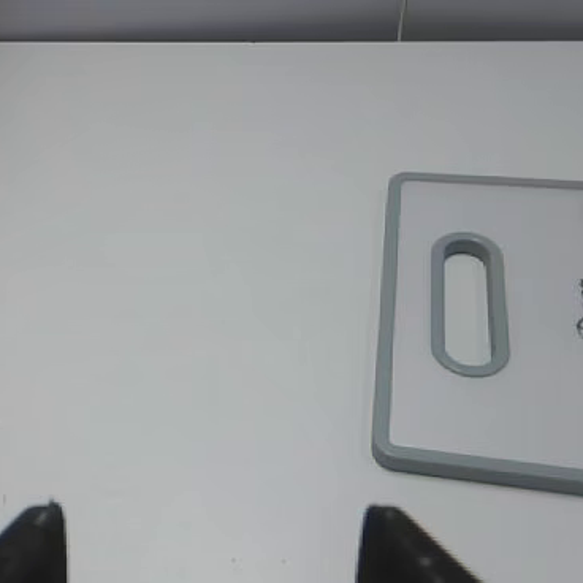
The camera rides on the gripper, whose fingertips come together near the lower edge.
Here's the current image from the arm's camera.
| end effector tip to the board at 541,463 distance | 304 mm |
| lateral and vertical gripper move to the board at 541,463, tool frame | right 162 mm, down 110 mm |
